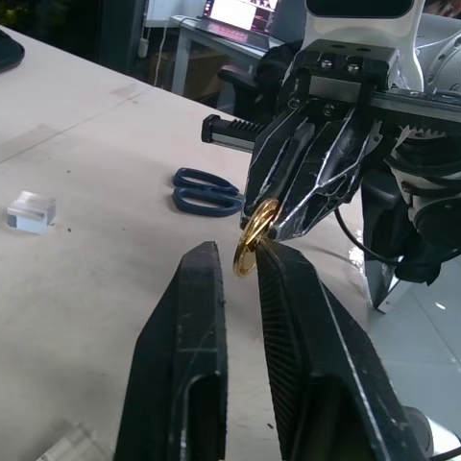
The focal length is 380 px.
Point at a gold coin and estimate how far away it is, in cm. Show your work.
Pixel: (245, 263)
Edge pixels: (239, 275), (268, 200)
Span in pixels = sqrt((268 - 239)**2 + (275 - 200)**2) = 80 px
True span ~ 2.1 cm
Distance = focal length * true span / span in pixels = 380 * 2.1 / 80 = 10.0 cm
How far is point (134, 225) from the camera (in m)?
0.347
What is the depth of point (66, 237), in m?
0.311
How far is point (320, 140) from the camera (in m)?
0.124
